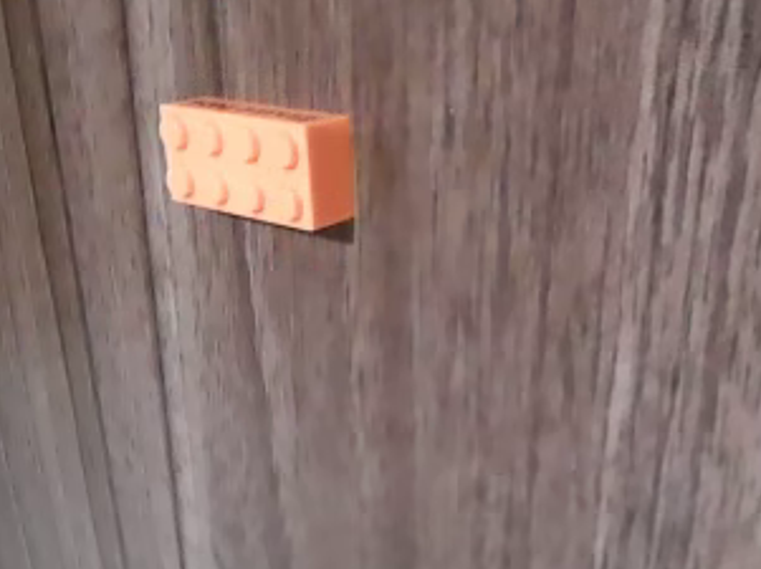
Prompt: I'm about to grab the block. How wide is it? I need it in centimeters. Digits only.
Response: 1.8

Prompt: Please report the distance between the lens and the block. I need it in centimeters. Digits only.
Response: 14.3

